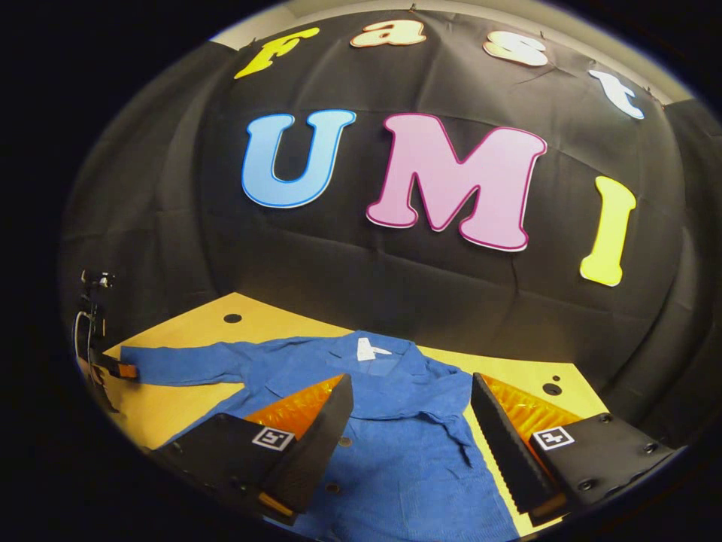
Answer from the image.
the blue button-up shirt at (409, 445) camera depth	26.0 cm
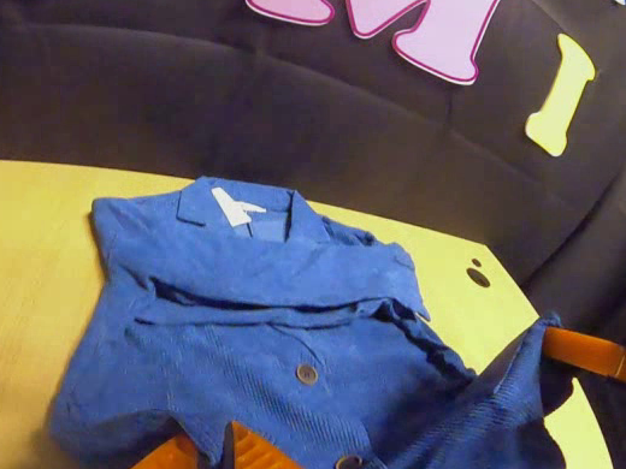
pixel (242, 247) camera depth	43.2 cm
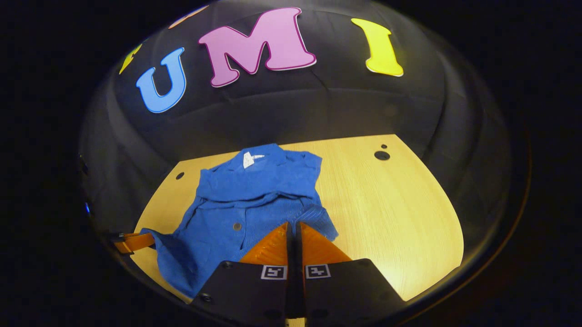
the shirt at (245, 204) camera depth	32.8 cm
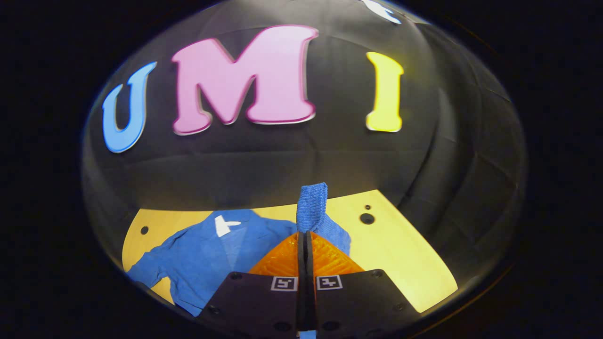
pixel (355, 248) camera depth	35.0 cm
